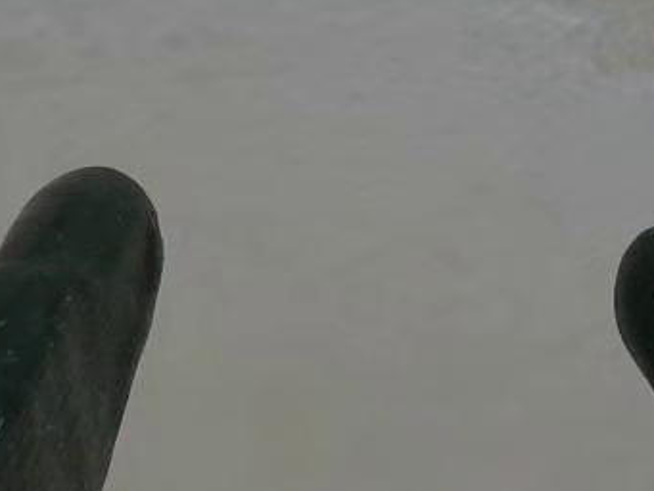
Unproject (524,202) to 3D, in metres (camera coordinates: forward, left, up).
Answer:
(0.315, -0.079, 0.018)

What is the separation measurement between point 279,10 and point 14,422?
0.689ft

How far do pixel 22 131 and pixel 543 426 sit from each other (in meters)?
0.29

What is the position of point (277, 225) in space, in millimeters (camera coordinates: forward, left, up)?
(310, 20, 8)

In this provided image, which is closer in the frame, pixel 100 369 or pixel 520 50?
pixel 100 369

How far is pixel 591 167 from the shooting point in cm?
30.6

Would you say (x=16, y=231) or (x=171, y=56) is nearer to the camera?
(x=16, y=231)

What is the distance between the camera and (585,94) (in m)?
0.28

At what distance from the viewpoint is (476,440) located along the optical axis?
41.1cm

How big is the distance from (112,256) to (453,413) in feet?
1.09

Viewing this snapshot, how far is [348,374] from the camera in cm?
37.0

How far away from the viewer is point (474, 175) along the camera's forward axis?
0.998ft

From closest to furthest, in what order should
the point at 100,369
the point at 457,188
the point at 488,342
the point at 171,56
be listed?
the point at 100,369, the point at 171,56, the point at 457,188, the point at 488,342

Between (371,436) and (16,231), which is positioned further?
(371,436)

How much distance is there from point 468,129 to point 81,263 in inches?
9.00

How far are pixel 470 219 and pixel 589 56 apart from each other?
8.0cm

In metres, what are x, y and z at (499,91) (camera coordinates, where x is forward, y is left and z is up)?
(0.281, -0.062, 0.056)

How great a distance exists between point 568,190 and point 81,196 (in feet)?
0.83

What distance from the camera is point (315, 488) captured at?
0.42 m

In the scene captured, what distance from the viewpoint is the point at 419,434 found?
40.3cm

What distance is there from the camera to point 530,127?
0.957ft

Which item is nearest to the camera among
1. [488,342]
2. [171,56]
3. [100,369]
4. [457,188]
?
[100,369]

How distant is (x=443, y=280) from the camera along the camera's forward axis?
0.34 meters
